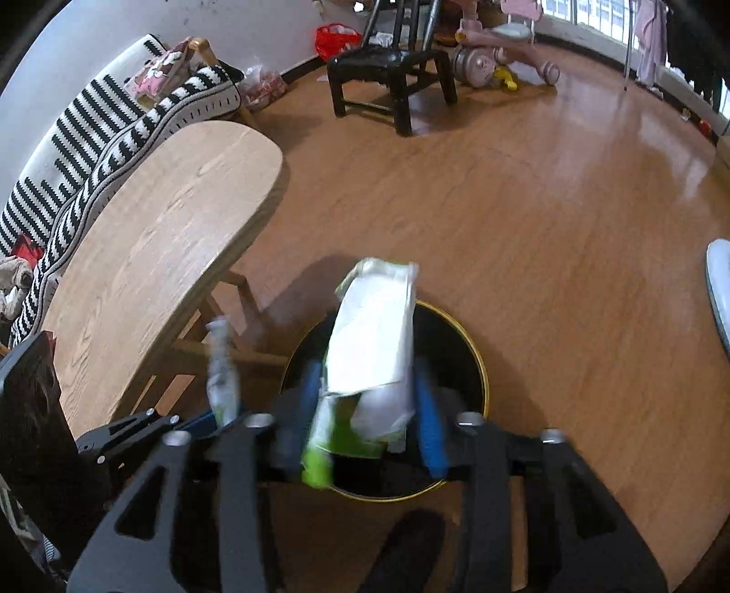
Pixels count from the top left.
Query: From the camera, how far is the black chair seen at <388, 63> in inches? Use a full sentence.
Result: In this image, the depth of the black chair seen at <388, 63> is roughly 27.3 inches.
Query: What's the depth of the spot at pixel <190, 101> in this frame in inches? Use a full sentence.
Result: The spot at pixel <190, 101> lies at roughly 26.0 inches from the camera.
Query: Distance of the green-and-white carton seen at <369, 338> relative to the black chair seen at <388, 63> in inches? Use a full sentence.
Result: The Euclidean distance from the black chair seen at <388, 63> to the green-and-white carton seen at <369, 338> measures 39.3 inches.
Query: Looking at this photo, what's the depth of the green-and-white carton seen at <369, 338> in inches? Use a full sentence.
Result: Judging by eye, the green-and-white carton seen at <369, 338> is 4.4 inches from the camera.
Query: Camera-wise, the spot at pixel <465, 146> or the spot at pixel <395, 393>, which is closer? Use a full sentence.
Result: The spot at pixel <465, 146> and the spot at pixel <395, 393> differ in depth, and the closer of them is the spot at pixel <395, 393>.
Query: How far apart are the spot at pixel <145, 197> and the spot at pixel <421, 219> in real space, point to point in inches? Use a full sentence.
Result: A string stretched from the spot at pixel <145, 197> to the spot at pixel <421, 219> would measure 24.4 inches.
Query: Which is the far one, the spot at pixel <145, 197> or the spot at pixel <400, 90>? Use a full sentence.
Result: Comparing the spot at pixel <145, 197> with the spot at pixel <400, 90>, the object at greater depth is the spot at pixel <400, 90>.
